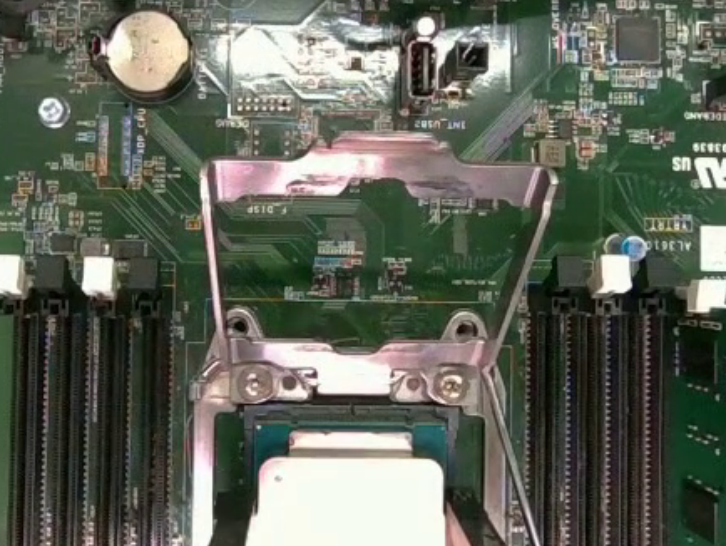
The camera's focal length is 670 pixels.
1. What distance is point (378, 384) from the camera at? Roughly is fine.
16 cm
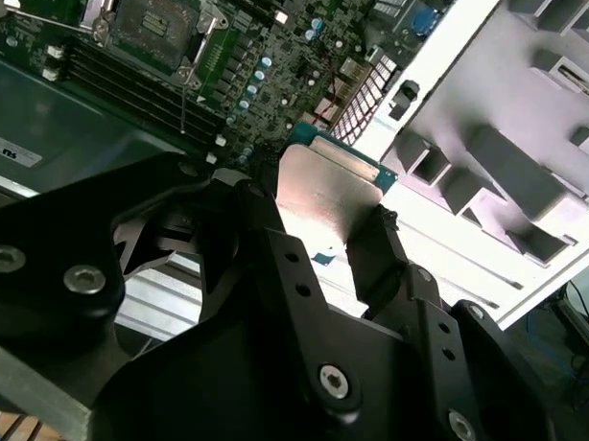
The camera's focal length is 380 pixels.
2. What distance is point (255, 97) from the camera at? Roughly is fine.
33 cm
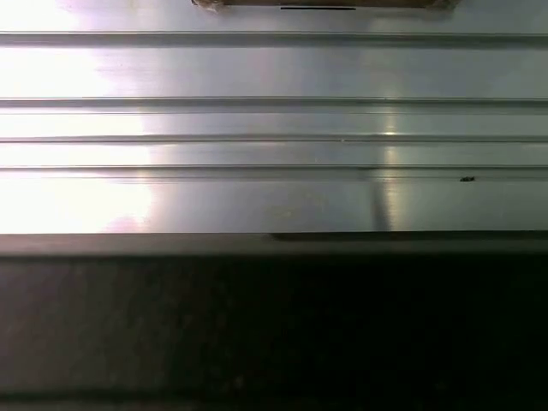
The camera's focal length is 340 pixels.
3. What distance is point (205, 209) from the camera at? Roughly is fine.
21 cm
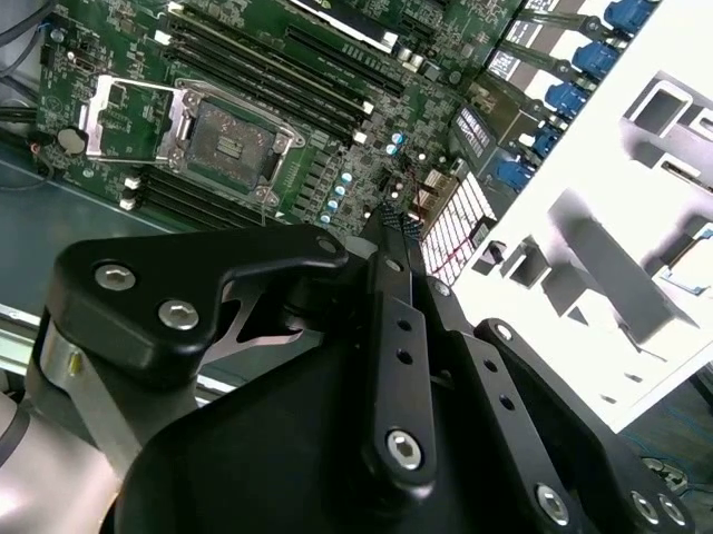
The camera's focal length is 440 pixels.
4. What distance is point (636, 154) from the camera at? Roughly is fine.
35 cm
